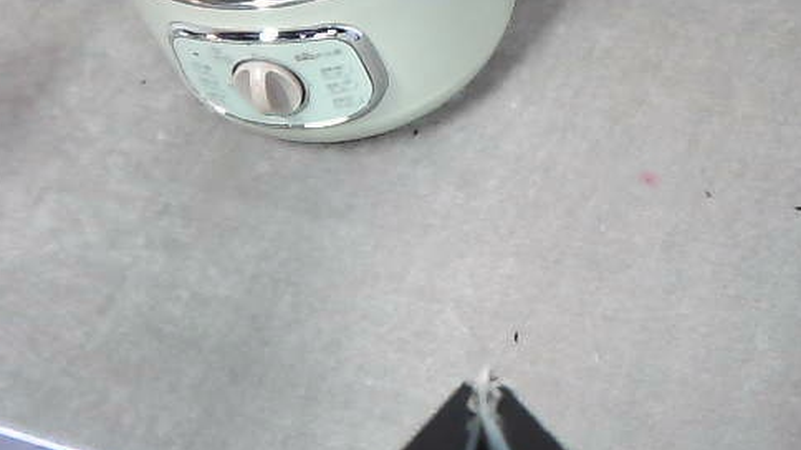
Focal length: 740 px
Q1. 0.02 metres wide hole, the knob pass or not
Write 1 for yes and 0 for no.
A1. 0

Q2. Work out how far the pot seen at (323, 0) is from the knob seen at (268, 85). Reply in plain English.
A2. roughly 0.059 metres

